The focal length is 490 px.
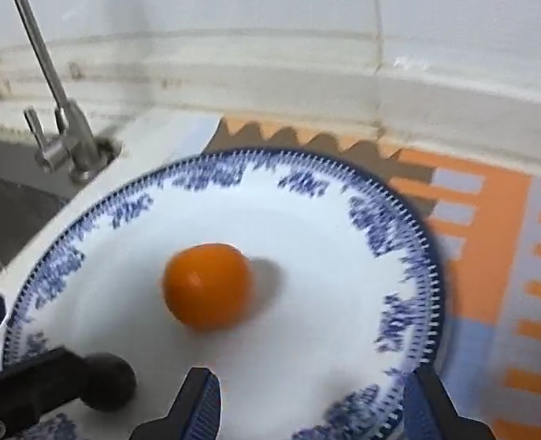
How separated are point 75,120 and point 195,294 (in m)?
0.220

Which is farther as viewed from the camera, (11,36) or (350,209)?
(11,36)

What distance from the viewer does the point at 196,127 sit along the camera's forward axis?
13.93 inches

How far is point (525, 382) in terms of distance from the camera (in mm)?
166

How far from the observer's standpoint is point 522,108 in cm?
25.0

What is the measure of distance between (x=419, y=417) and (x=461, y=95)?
22.2cm

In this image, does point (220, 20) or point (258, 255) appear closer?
point (258, 255)

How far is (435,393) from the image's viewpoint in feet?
0.318

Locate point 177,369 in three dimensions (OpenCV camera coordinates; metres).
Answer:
(-0.041, 0.064, 0.200)

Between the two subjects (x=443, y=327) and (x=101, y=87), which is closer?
(x=443, y=327)

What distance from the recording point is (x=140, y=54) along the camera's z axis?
0.390 meters

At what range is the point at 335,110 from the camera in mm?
322

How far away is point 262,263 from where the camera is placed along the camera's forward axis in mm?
237

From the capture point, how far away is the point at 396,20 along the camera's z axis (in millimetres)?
272

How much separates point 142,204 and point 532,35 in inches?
9.77

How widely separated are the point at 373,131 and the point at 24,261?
243mm

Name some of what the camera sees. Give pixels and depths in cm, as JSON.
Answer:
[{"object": "orange", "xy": [209, 287], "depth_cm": 20.0}]

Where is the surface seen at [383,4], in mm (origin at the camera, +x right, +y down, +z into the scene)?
(66, -132, 269)
